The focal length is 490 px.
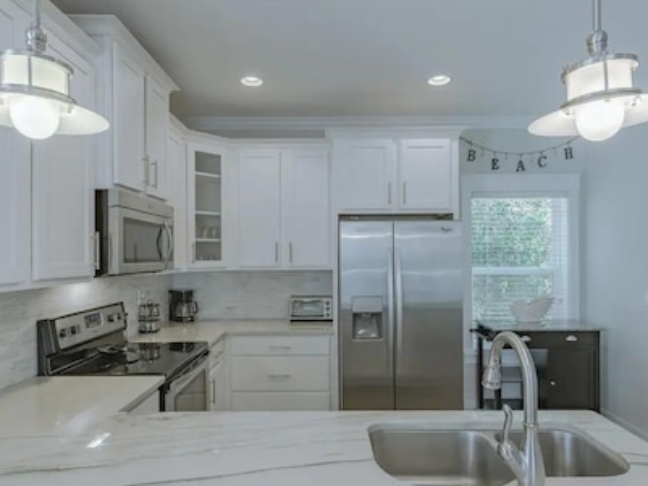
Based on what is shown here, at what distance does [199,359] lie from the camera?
2.74 m

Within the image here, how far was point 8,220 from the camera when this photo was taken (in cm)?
161

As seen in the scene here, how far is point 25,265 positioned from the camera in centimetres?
169

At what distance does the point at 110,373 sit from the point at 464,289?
116 inches

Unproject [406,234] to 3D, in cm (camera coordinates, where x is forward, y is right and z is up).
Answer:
(355, 60, 5)

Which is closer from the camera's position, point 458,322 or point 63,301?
point 63,301

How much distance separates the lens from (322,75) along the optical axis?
317 cm

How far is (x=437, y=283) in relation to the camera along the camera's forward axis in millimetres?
3535

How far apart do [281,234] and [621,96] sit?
301 cm

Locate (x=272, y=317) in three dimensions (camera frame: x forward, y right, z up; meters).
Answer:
(4.18, -0.44, -0.64)

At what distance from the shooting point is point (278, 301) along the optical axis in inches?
165

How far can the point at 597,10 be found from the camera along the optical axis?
3.89 ft

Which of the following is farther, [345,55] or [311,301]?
[311,301]

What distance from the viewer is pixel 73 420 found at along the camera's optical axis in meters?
1.54

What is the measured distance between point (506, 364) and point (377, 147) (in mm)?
2005

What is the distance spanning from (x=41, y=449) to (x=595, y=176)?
4.24 m

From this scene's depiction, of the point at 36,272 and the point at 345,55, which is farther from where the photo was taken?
the point at 345,55

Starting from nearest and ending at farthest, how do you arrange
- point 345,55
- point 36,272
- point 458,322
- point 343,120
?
point 36,272
point 345,55
point 458,322
point 343,120

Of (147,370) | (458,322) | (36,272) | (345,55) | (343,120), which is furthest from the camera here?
(343,120)

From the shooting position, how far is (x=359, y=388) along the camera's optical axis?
349cm

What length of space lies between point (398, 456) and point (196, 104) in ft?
10.2

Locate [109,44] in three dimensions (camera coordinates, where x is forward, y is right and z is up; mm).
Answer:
(2293, -996, 917)

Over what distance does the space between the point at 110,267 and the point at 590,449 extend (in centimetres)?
201
